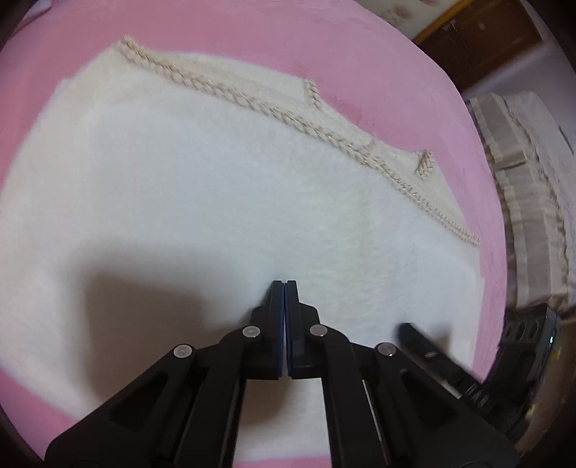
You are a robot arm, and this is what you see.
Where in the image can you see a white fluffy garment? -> <216, 202>
